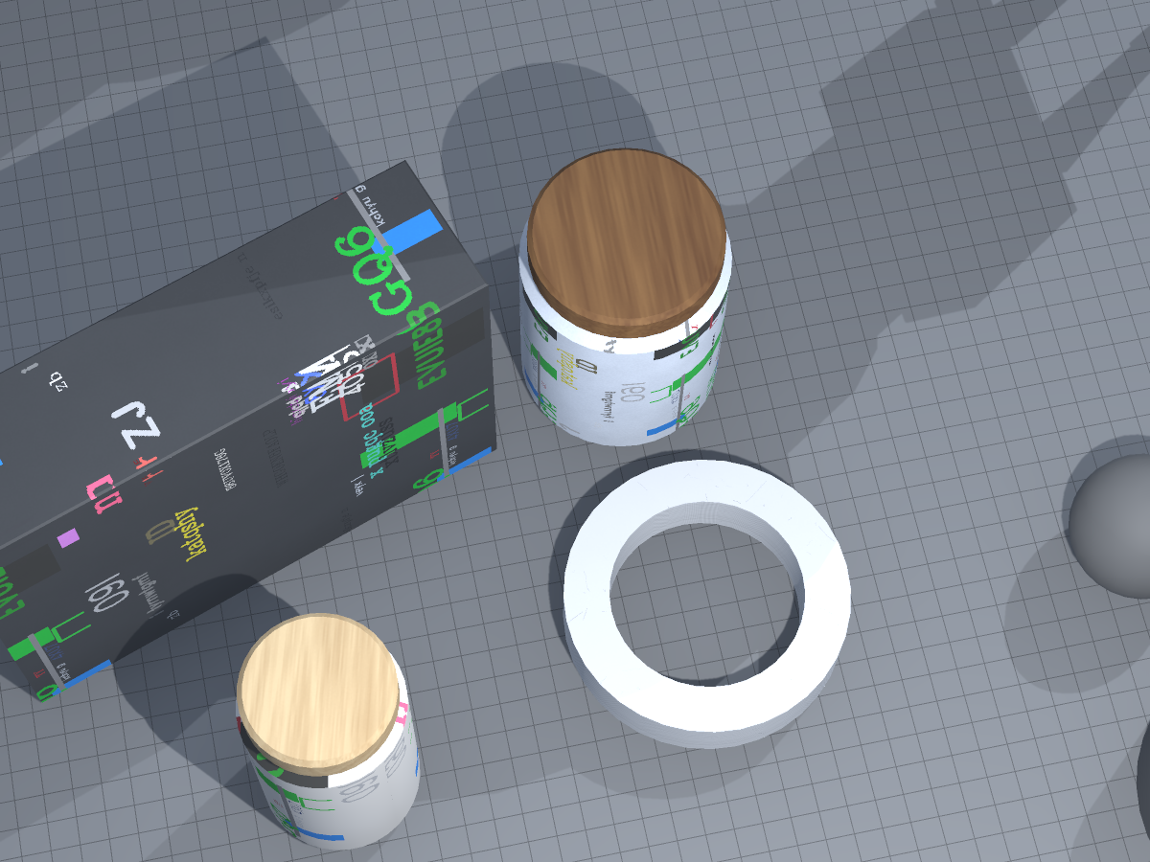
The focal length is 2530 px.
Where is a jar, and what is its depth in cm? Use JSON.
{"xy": [329, 730], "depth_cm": 86.1}
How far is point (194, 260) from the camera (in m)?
1.060
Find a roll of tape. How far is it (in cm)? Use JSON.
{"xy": [744, 511], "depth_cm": 99.6}
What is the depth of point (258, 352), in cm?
87.6
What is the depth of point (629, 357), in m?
0.943
